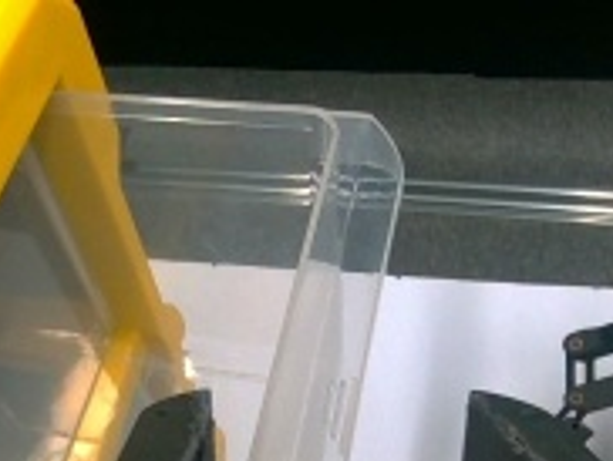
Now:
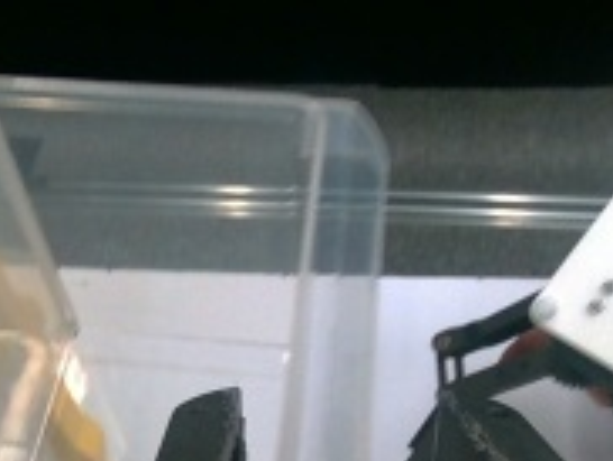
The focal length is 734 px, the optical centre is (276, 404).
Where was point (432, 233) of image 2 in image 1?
[522, 229]
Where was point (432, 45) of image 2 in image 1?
[533, 33]
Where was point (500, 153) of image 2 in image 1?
[597, 147]
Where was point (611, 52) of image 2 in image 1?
out of view
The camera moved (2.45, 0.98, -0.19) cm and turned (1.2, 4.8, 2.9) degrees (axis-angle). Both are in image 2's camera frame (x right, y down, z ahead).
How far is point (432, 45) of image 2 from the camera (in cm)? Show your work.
In image 1: (533, 33)
Lens distortion: small
With the camera's turn undone = (533, 33) rotated by (-1.2, -4.8, -2.9) degrees = (446, 50)
Shift in x = 446 - 432 = 14 px
Pixels from centre = 446 - 276 = 170 px
Depth = (focal length * move right - pixels from centre * move ahead) / shift = (734 * 2.45 - 170 * (-0.19)) / 14 = (1798.3 - (-32.3)) / 14 = 1830.6 / 14 = 130.8 cm
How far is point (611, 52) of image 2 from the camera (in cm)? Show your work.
In image 1: out of view, so can't triangulate
Estimated depth: about 128.3 cm
